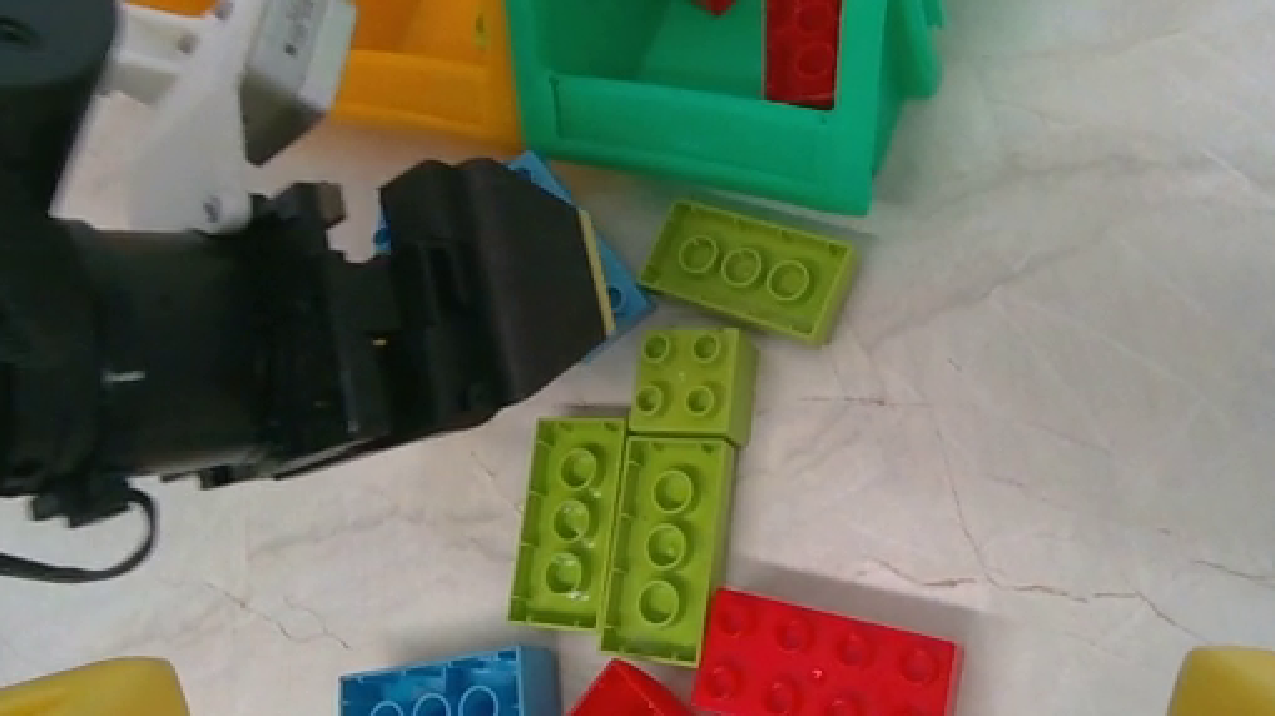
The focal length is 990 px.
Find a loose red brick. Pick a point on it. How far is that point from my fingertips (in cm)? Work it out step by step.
Where the fingertips would meet: pixel (675, 704), depth ≈ 9.3 cm
Loose red brick: pixel (827, 677), depth ≈ 24.7 cm
Ahead = object depth − fingertip depth = 24.7 − 9.3 = 15.4 cm
Right of the fingertips ≈ 4.1 cm
Down from the fingertips ≈ 5.1 cm
Distance = √(ahead² + right² + down²) = √(15.4² + 4.1² + 5.1²) = 16.7 cm
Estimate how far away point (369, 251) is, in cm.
38.9
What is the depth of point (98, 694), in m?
0.08
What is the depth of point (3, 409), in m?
0.18
